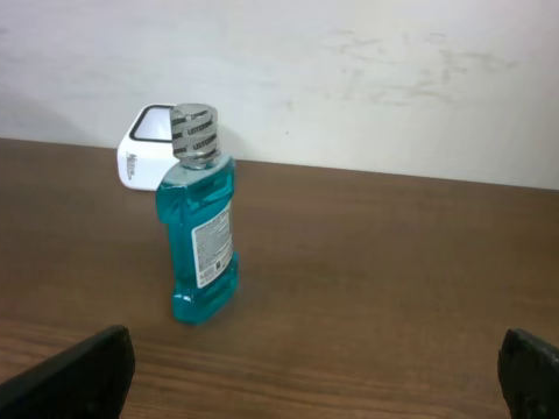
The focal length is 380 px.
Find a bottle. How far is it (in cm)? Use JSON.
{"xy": [195, 192], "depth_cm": 26.3}
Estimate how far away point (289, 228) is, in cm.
46.0
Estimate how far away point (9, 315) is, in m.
0.314
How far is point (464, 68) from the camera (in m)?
0.539
